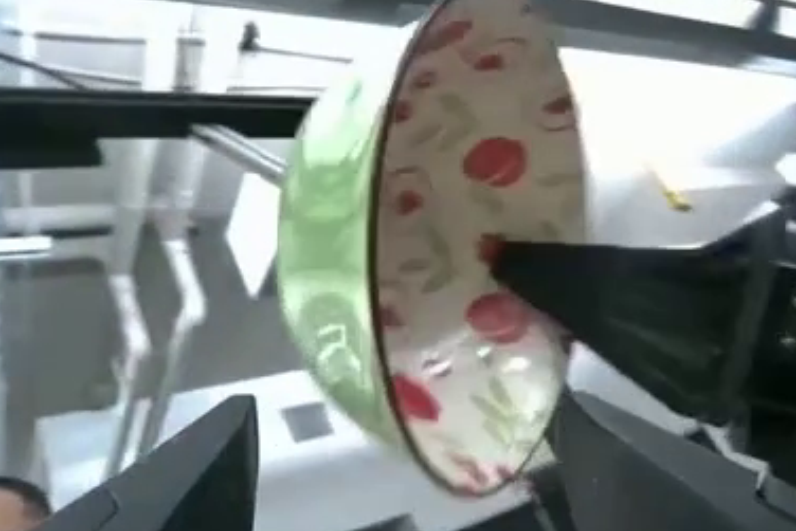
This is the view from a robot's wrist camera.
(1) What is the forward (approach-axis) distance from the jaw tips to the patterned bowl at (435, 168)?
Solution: Roughly 111 mm.
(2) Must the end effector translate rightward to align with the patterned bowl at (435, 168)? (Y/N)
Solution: Y.
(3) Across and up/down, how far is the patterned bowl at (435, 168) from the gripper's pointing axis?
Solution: 12 mm to the right, 25 mm up.
